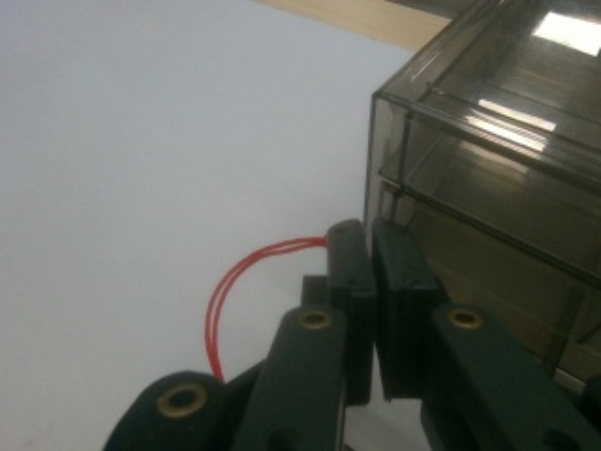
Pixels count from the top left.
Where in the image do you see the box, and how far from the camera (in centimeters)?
(570, 170), 8.8 cm
